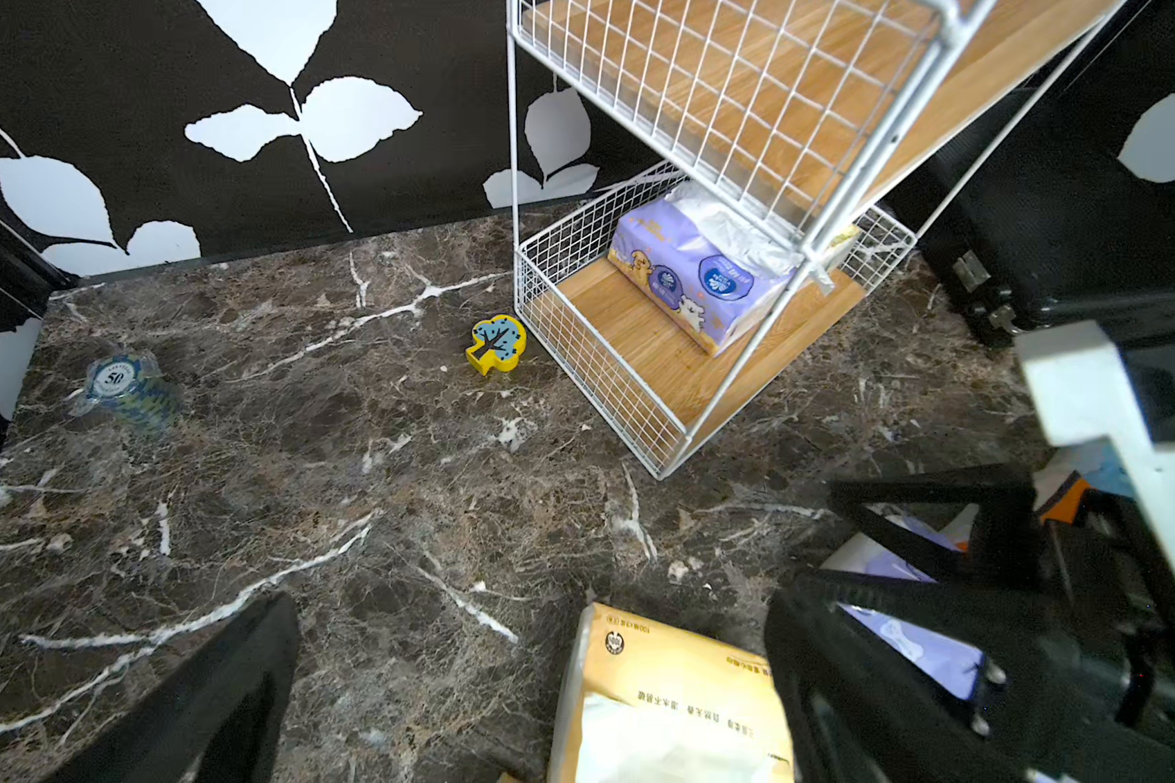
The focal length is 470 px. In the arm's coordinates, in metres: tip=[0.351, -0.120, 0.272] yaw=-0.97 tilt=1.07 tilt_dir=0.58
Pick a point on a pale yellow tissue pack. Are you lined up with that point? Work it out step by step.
Pale yellow tissue pack: pixel (669, 709)
Where the gripper would land, going straight down: (526, 672)
Gap right in the picture ≈ 0.077 m
Gap up in the picture ≈ -0.018 m
Picture right, in the arm's axes = (cos(yaw), sin(yaw)) = (cos(-0.97), sin(-0.97)) = (0.565, -0.825)
Picture up, in the arm's axes = (-sin(yaw), cos(yaw)) = (0.825, 0.565)
Move = gap right × picture right + gap up × picture up = 0.077 × (0.565, -0.825) + (-0.018) × (0.825, 0.565) = (0.029, -0.074) m
Goal = tip + move = (0.351, -0.120) + (0.029, -0.074) = (0.380, -0.194) m
Distance to move = √(0.029² + (-0.074)²) = 0.079 m
Lined up (within 0.02 m)? 0.079 ≥ 0.02, so no
